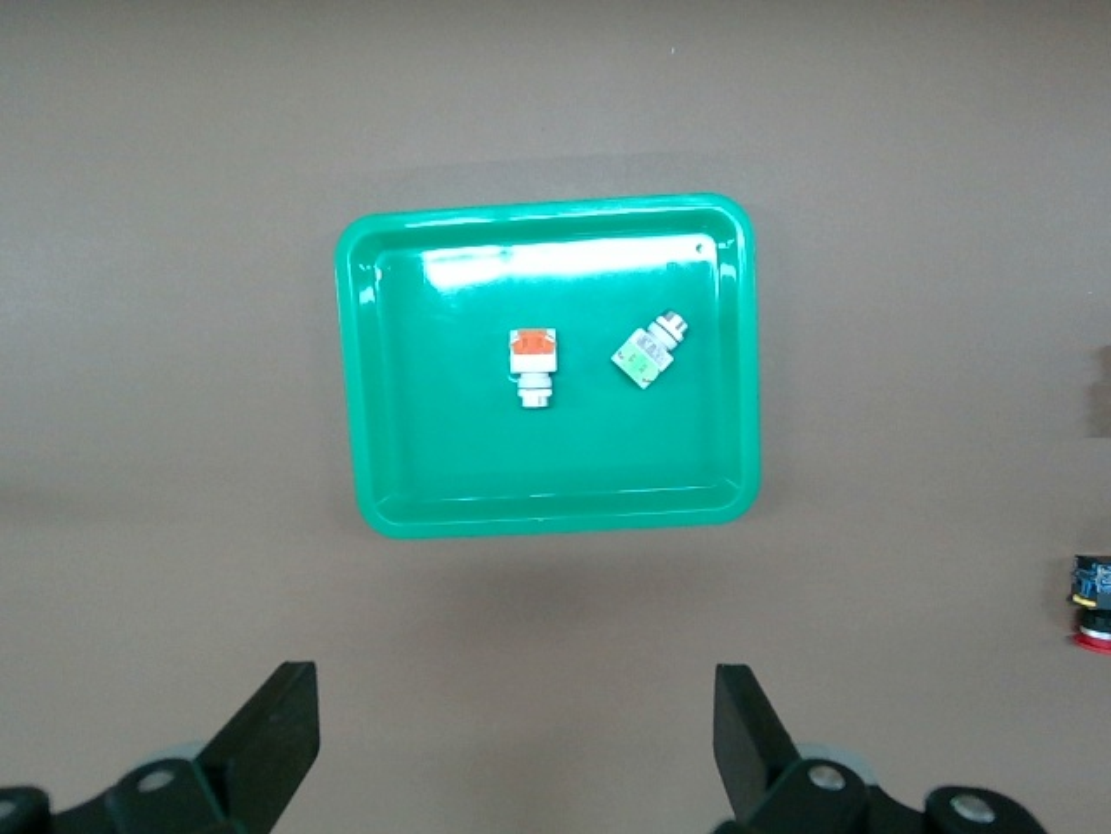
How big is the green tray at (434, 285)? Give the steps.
Physical size ≈ 33.0 cm
Edges: (346, 380), (755, 355)
Size in pixels = √((755 - 346)² + (380 - 355)²) = 410 px
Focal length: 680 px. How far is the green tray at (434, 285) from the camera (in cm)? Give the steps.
Depth = focal length × physical size / size in pixels = 680 × 33.0 / 410 = 54.7 cm
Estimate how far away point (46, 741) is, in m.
0.622
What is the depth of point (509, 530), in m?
0.560
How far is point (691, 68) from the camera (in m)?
0.536
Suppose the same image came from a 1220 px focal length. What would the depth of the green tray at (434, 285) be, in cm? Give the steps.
Depth = focal length × physical size / size in pixels = 1220 × 33.0 / 410 = 98.2 cm
